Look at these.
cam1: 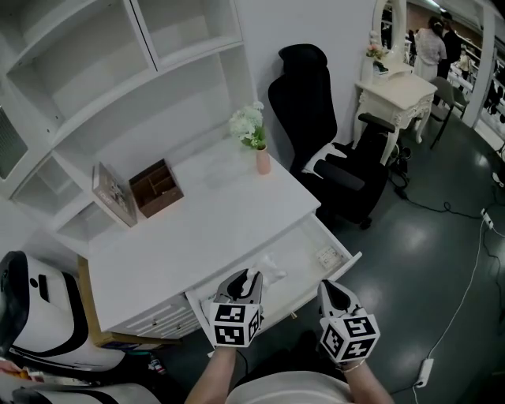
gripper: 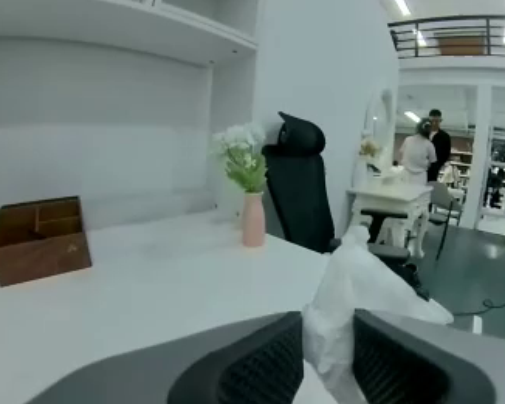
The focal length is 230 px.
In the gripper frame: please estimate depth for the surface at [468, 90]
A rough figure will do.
228 centimeters
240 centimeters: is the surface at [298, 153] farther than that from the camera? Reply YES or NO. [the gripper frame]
NO
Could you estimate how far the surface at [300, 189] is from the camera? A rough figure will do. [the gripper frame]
95 centimeters
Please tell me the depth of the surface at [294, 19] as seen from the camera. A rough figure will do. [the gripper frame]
86 centimeters
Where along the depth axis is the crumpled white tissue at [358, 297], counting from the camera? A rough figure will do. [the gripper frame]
11 centimeters
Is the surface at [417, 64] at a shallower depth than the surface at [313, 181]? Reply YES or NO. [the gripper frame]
NO
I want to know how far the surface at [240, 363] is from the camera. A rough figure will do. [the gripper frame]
7 centimeters
